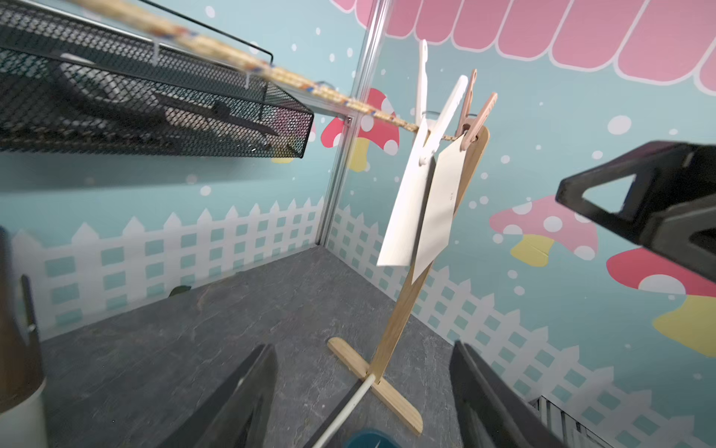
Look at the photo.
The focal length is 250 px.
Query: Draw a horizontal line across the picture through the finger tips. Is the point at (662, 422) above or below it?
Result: below
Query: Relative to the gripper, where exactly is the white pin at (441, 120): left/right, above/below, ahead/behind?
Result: right: 0.060 meters; up: 0.064 meters; forward: 0.137 meters
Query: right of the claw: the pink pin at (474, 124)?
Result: yes
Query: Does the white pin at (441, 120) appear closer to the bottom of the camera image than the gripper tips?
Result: no
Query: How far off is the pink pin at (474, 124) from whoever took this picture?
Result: 0.264 meters
